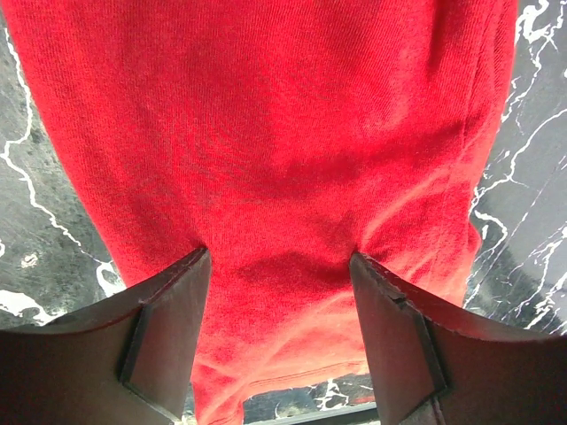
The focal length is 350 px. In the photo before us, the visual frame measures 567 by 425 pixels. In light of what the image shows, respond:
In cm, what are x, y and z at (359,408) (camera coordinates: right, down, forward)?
(6.9, 17.8, 31.6)

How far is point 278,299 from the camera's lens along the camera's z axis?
0.537ft

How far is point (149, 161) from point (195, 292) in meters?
0.050

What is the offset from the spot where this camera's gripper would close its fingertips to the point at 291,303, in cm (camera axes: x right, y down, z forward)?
(0.5, 2.3, 1.6)

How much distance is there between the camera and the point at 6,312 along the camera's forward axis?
0.159m

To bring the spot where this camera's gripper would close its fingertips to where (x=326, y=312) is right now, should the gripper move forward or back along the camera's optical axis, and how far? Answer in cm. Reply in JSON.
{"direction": "forward", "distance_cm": 2.9}

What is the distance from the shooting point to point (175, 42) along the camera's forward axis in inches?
4.03

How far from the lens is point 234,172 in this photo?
12.8 cm

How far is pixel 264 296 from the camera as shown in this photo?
0.533ft

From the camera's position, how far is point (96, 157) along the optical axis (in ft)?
0.381

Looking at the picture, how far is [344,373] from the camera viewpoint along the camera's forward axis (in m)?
0.237

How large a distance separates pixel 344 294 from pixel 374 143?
0.076 m

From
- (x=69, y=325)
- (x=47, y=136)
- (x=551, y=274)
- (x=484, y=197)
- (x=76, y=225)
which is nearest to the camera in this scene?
(x=69, y=325)

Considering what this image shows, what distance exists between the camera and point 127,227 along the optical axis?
0.133 metres

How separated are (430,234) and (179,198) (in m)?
0.113

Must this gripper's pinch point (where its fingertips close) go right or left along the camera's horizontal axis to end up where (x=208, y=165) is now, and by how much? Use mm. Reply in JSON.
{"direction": "left", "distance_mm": 26}

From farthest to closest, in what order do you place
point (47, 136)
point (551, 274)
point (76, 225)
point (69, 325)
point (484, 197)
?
point (551, 274) > point (484, 197) > point (76, 225) > point (47, 136) > point (69, 325)

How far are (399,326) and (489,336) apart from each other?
32 millimetres

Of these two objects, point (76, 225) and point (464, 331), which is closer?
point (464, 331)

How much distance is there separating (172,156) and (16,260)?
3.37 inches

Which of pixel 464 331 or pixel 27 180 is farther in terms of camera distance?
pixel 27 180

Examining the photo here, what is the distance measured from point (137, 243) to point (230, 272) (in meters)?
0.041

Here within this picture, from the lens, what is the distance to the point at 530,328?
29.2 cm

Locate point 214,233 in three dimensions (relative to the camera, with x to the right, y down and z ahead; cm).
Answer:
(-2.9, 0.7, 14.2)

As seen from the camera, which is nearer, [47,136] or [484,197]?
[47,136]

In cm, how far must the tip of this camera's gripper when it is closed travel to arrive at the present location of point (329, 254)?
2.3

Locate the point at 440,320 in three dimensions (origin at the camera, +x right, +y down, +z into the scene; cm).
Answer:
(3.5, 2.3, 7.6)
